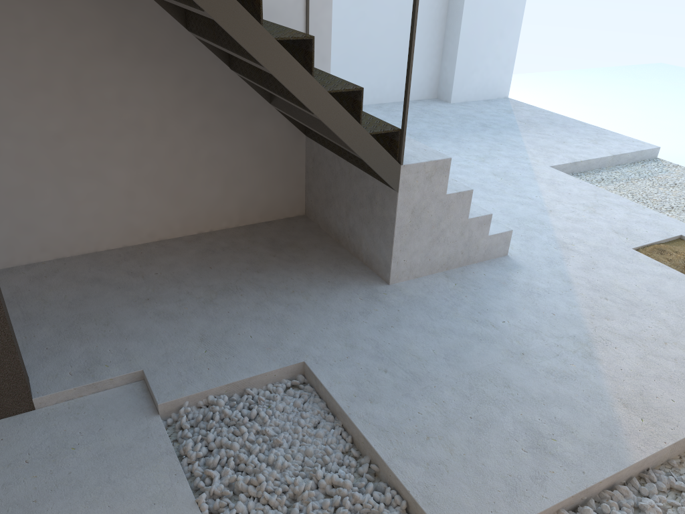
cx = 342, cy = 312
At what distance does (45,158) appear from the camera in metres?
3.32

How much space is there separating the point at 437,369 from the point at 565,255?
164cm

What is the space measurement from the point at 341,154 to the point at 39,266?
194 centimetres

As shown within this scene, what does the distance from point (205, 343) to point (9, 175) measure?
151 cm

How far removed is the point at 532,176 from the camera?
5269mm

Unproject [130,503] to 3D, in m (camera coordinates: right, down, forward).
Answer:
(-0.79, 0.71, 2.19)

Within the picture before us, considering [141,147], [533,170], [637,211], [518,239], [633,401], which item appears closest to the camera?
[633,401]

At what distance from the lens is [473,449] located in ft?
7.91

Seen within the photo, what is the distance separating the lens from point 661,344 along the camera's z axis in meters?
3.11

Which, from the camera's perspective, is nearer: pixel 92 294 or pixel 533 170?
pixel 92 294

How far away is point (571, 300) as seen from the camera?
11.3 ft

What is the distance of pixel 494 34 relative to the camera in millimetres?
7297

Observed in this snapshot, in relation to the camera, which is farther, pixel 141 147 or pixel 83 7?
pixel 141 147

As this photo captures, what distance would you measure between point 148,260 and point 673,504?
120 inches

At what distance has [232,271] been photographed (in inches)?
141

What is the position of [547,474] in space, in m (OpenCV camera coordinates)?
(0.80, 0.63, 2.32)

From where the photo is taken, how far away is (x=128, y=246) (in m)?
3.80

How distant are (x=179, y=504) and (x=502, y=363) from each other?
1.63m

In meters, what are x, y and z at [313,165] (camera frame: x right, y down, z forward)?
(-0.20, -1.01, 4.04)

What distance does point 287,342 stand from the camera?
2.99 m

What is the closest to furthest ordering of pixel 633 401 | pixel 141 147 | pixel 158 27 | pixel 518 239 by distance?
pixel 633 401 < pixel 158 27 < pixel 141 147 < pixel 518 239

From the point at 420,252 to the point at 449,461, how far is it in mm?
1502

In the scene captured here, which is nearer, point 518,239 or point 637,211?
point 518,239
